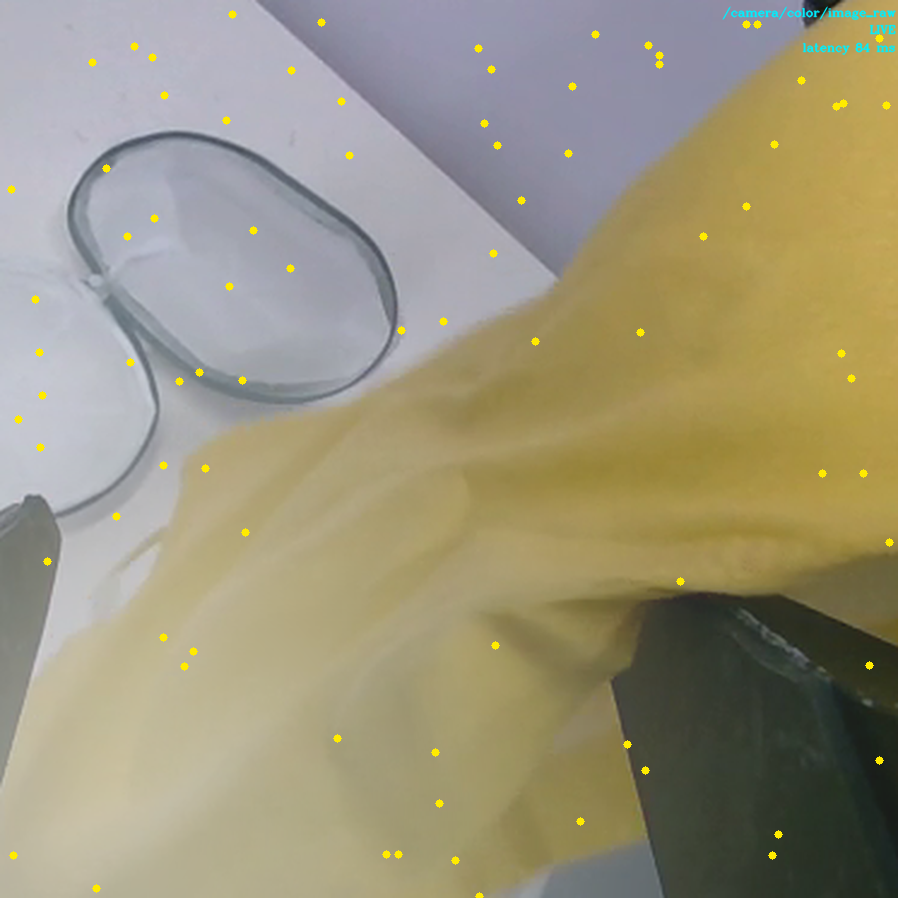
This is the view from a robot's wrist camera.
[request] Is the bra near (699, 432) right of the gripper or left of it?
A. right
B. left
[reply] A
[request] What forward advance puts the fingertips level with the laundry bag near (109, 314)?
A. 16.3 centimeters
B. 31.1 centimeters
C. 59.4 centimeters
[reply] B
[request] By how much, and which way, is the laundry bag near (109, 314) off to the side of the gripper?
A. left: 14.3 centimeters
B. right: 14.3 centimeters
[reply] A
